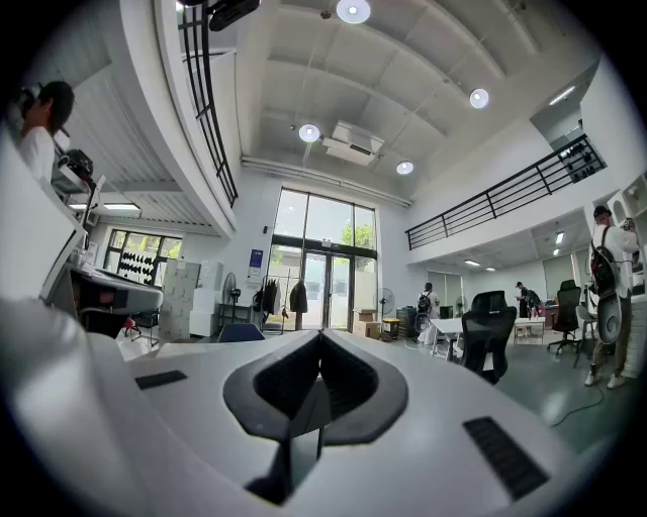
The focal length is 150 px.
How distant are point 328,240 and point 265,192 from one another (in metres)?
2.555

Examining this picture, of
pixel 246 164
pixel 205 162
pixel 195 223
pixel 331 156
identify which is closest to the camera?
pixel 205 162

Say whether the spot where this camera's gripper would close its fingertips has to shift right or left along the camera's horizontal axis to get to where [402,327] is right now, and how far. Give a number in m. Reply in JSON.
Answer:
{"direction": "right", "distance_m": 2.438}

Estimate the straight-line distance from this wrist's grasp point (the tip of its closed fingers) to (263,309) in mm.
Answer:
3883

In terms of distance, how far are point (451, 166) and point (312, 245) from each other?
17.318 ft

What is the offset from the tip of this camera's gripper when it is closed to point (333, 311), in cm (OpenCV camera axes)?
(31.6, 164.3, 446.6)

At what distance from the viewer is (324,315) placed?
4464mm

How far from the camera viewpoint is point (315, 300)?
4.515 meters

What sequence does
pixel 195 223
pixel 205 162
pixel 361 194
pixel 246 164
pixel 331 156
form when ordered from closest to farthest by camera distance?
pixel 205 162
pixel 195 223
pixel 246 164
pixel 331 156
pixel 361 194

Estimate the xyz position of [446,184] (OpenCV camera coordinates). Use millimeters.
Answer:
(4012, -2371, 3908)

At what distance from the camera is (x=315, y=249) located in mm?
4773

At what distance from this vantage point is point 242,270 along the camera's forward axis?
377.2 cm

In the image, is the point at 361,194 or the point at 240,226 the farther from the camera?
the point at 361,194

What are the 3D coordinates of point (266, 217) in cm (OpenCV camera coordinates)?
(-168.5, -117.0, 431.2)

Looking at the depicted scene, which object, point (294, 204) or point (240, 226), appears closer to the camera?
point (240, 226)

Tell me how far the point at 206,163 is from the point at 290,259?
3.200m

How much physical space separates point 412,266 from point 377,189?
127.39 inches

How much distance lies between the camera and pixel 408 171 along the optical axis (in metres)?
4.360

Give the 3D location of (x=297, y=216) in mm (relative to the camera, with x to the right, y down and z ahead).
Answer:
(-824, -1311, 4832)

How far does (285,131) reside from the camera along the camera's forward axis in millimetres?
3977

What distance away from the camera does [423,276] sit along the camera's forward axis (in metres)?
5.438

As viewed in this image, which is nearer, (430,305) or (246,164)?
(430,305)

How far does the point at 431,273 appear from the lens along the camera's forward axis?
560.1 cm

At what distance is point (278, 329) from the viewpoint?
3.795 meters

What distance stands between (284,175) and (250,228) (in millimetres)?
2145

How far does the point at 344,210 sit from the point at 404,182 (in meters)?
3.167

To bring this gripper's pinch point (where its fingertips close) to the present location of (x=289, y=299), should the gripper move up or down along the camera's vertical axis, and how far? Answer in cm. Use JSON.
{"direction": "down", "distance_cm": 111.8}
